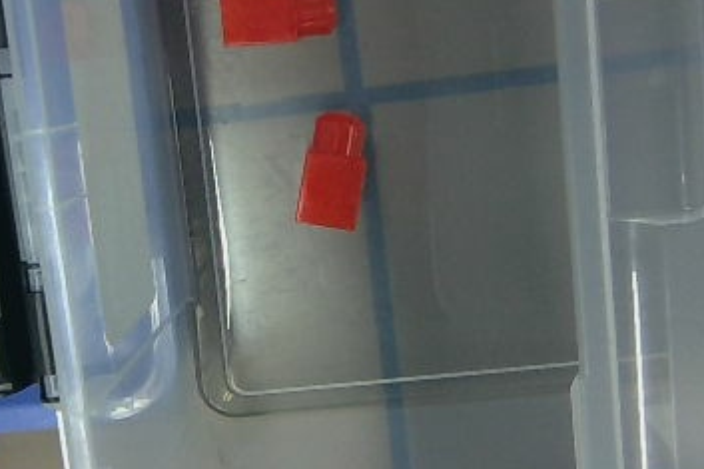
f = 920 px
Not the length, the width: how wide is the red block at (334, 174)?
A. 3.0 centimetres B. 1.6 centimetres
A
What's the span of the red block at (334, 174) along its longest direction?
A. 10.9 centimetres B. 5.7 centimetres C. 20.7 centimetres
B
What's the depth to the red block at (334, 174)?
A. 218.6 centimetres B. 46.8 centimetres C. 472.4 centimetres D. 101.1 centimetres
B
